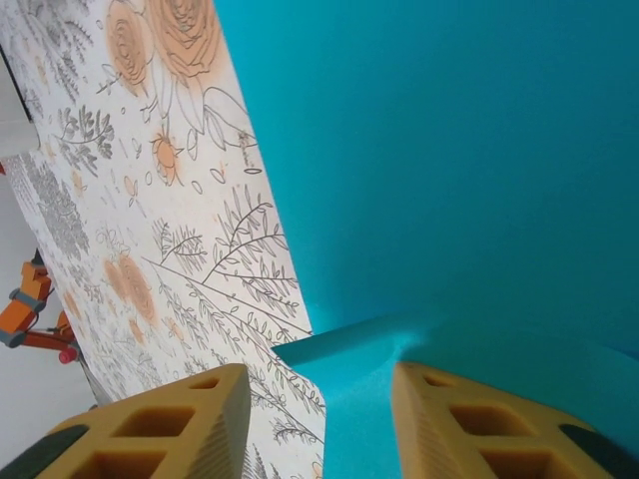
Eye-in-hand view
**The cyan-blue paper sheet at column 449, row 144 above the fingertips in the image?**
Yes.

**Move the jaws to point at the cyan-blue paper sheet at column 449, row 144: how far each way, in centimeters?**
2.0 centimetres to the right and 5.8 centimetres up in the gripper frame.

